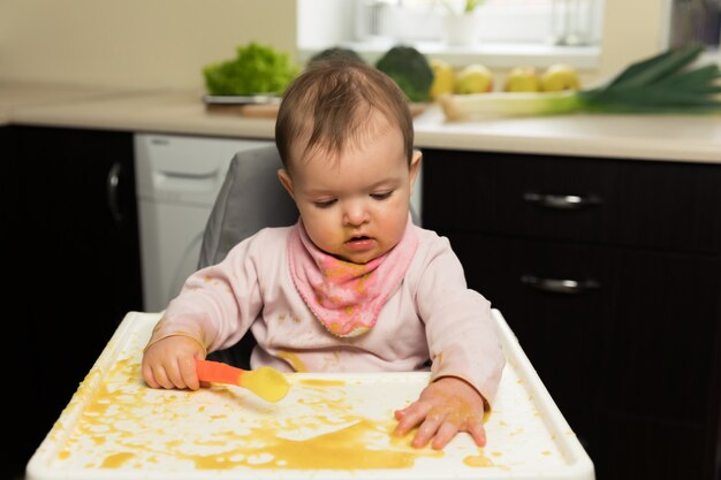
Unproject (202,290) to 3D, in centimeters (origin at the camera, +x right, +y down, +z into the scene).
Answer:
(-20, 7, 118)

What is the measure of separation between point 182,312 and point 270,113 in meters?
1.09

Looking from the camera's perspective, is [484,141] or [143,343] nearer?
[143,343]

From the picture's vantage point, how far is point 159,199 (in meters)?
2.23

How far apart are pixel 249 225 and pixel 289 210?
0.07 meters

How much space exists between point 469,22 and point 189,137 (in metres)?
1.02

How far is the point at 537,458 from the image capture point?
824mm

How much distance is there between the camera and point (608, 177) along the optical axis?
6.06 ft

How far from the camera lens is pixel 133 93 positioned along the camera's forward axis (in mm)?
2801

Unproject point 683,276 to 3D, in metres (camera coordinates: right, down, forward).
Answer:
(0.65, 0.07, 1.83)

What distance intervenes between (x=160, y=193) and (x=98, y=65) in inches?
39.1

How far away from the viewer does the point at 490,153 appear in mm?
1933

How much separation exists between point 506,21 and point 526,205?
1077mm

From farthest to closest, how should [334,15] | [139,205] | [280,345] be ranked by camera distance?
1. [334,15]
2. [139,205]
3. [280,345]

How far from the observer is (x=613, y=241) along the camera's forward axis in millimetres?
1875

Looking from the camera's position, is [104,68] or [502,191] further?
[104,68]

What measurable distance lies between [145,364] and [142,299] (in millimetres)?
1357

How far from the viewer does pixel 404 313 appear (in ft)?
3.89

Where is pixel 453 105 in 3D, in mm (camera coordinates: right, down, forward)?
(210, -305, 2076)

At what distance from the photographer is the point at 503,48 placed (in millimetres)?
2738

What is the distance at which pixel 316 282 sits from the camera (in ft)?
3.93

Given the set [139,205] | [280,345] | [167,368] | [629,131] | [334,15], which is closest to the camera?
[167,368]

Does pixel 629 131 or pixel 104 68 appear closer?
pixel 629 131
